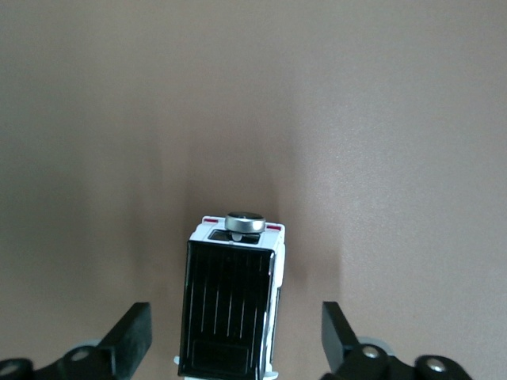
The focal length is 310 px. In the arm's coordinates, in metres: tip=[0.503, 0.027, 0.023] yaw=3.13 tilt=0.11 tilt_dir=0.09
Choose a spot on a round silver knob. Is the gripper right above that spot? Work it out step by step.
Round silver knob: pixel (245, 222)
Spot straight below the gripper: (236, 309)
Gap right in the image ≈ 0.007 m
Gap up in the image ≈ 0.049 m
Image right, in the arm's axes = (cos(yaw), sin(yaw)) = (cos(3.13), sin(3.13)) = (-1.000, 0.012)
Image up, in the arm's axes = (-sin(yaw), cos(yaw)) = (-0.012, -1.000)
Move = gap right × image right + gap up × image up = 0.007 × (-1.000, 0.012) + 0.049 × (-0.012, -1.000) = (-0.008, -0.049) m
Goal = tip + move = (0.503, 0.027) + (-0.008, -0.049) = (0.495, -0.022) m
Distance to move = √((-0.008)² + (-0.049)²) = 0.050 m
Lined up (within 0.02 m)? 0.050 ≥ 0.02, so no
